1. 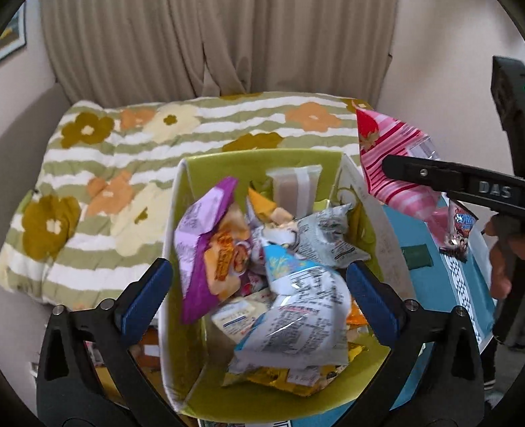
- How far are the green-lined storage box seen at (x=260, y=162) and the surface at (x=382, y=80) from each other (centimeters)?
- 135.7 cm
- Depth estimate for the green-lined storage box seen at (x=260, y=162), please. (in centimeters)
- 29.1 cm
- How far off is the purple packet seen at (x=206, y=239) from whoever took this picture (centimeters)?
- 17.8 cm
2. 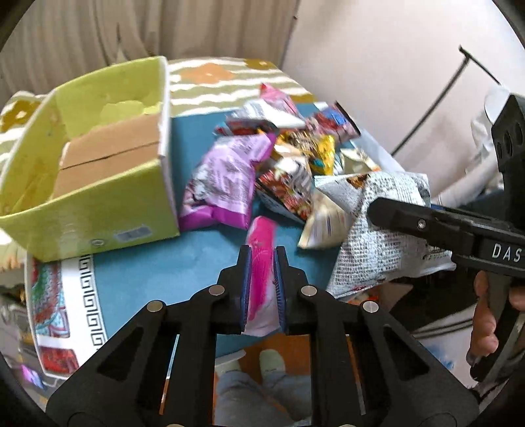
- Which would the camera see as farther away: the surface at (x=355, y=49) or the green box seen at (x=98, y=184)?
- the surface at (x=355, y=49)
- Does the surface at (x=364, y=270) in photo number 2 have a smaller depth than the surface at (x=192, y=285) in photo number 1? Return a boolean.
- true
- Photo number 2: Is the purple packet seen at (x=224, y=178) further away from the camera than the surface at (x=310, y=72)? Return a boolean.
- false
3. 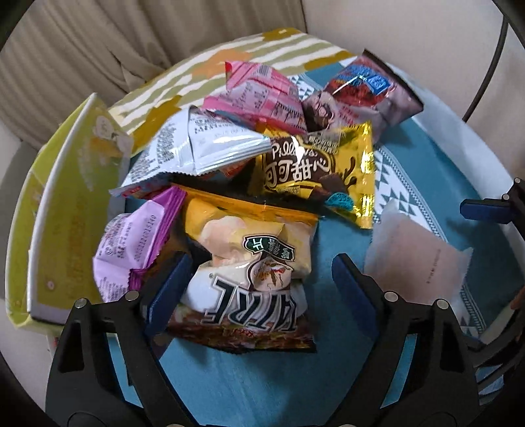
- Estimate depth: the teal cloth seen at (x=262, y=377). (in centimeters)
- 11.5 cm
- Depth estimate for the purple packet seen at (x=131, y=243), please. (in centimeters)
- 9.5 cm
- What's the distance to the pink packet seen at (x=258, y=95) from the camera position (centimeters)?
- 16.3 cm
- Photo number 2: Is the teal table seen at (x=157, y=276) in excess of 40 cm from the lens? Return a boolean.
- false
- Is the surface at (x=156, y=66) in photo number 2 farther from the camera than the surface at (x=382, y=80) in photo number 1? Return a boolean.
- false
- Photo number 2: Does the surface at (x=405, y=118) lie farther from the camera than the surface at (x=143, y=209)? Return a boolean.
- true
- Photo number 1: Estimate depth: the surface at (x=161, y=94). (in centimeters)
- 100.4 cm
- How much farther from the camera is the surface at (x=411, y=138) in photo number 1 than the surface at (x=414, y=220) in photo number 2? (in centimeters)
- 3.9 cm
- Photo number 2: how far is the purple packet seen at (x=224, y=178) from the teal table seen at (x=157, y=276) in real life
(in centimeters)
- 13.3 cm
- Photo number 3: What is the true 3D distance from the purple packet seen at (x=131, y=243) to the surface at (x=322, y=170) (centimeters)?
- 13.1 cm
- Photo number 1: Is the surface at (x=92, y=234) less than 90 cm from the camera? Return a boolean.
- true
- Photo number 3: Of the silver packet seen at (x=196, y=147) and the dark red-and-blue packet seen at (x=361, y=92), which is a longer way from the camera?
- the dark red-and-blue packet
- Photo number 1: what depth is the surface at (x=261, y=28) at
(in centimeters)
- 78.4 cm
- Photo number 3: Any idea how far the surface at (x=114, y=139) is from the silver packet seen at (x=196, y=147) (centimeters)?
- 22.4 cm
